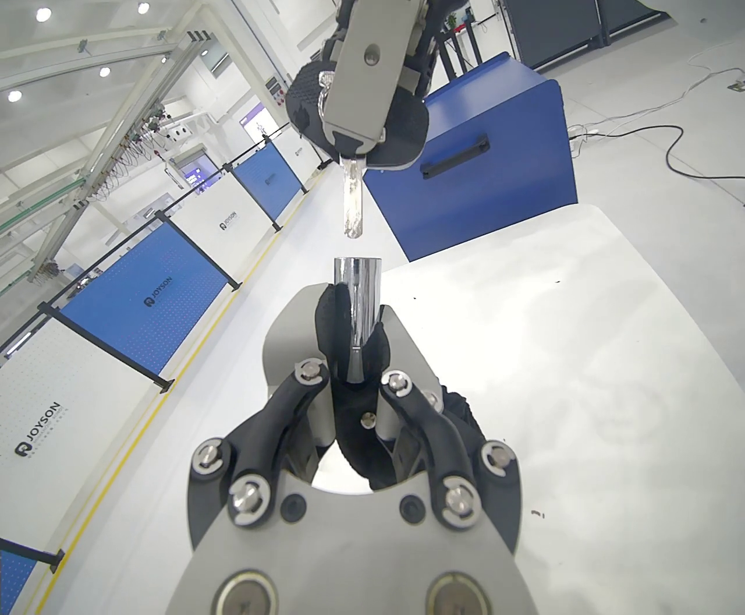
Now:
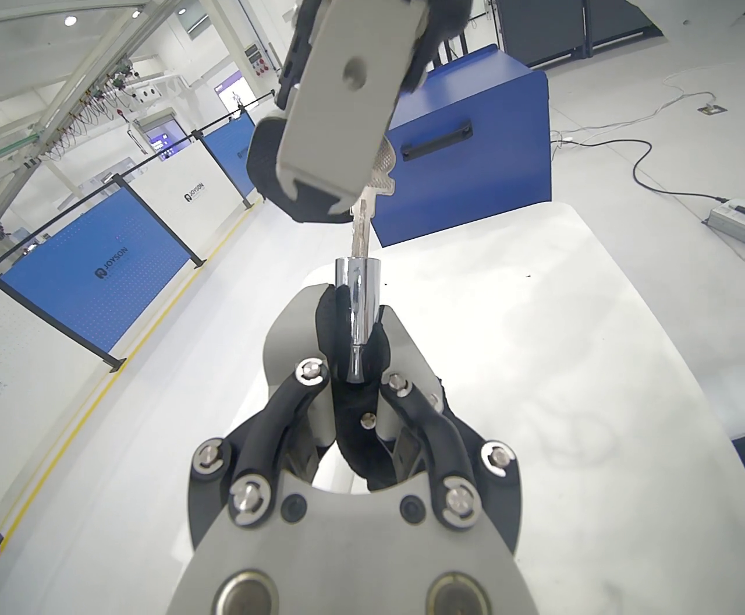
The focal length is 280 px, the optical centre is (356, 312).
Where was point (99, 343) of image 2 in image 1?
[149, 367]
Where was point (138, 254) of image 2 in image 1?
[181, 282]
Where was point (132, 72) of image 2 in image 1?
[165, 115]
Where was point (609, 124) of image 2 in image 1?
[635, 112]
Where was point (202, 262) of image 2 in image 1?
[239, 285]
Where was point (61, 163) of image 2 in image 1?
[107, 203]
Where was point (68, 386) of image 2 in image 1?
[123, 407]
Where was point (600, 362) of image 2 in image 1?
[632, 363]
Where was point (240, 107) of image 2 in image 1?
[264, 137]
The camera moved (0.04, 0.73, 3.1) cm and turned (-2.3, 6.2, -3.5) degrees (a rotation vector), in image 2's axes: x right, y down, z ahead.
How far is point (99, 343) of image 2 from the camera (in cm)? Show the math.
Match in image 1: (149, 367)
Lens distortion: too large to triangulate
Depth by eye ≈ 235.7 cm
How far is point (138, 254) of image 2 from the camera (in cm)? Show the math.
Match in image 1: (181, 282)
Lens distortion: too large to triangulate
Depth by eye ≈ 274.7 cm
